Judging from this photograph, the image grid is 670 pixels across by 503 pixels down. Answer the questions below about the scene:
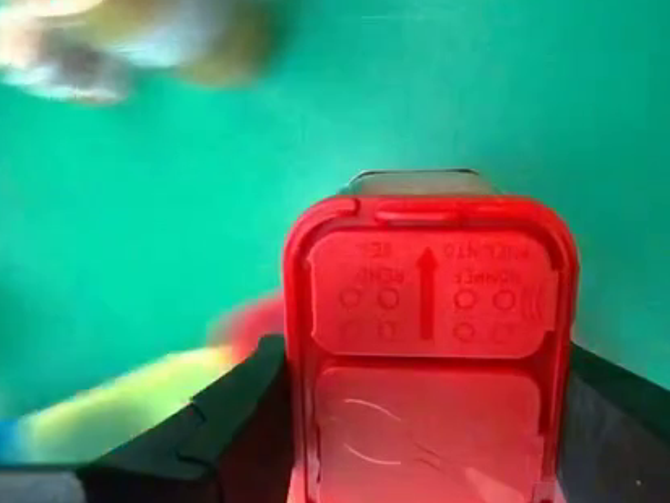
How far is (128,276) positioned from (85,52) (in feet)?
0.407

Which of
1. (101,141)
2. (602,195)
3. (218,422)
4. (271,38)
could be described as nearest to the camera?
(218,422)

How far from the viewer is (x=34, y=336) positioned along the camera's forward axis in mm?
346

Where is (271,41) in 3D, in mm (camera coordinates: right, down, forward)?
(-33, -111, 285)

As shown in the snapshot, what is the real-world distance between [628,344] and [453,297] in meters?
0.190

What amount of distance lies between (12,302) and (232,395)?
337 mm

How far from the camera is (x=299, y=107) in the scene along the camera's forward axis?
0.281m

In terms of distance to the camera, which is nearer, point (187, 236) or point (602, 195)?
point (602, 195)

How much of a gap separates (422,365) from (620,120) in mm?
198

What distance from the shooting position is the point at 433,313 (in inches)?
3.21

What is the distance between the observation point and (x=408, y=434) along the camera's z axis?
0.086 m

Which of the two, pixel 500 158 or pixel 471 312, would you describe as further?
pixel 500 158

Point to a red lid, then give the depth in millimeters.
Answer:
[427,364], 83 millimeters

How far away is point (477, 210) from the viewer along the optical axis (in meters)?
0.078

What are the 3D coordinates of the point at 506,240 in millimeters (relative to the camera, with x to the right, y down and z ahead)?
(26, -2, 78)

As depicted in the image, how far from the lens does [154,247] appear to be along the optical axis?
1.029 ft

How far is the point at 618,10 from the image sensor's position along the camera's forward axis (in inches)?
8.92

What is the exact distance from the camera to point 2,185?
1.155 feet
